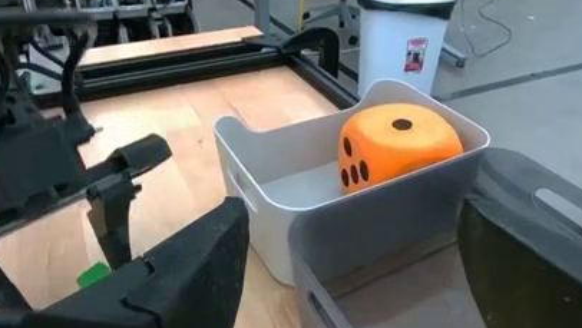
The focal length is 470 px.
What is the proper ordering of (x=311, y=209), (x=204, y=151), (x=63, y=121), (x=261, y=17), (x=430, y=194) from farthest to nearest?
(x=261, y=17) → (x=204, y=151) → (x=430, y=194) → (x=311, y=209) → (x=63, y=121)

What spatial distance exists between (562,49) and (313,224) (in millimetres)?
3377

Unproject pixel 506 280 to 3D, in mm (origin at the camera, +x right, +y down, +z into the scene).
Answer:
(39, 21, 83)

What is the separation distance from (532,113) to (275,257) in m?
2.331

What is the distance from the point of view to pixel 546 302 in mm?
72

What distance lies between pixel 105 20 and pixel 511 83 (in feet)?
7.036

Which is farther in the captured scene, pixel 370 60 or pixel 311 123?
pixel 370 60

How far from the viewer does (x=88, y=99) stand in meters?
0.573

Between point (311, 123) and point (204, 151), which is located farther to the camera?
point (204, 151)

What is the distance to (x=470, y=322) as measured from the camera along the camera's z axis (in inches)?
12.62

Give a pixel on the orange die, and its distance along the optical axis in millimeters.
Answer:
[397,148], 344 millimeters

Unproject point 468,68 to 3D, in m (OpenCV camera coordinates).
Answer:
(1.072, -0.581, 2.745)

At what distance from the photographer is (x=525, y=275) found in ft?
0.252

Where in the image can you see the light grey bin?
(261, 185)

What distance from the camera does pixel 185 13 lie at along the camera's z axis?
2.143 meters

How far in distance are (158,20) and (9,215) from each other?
6.574ft

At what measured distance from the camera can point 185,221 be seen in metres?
0.401

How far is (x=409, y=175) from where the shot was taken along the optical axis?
31.7 centimetres

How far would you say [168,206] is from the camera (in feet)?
1.366
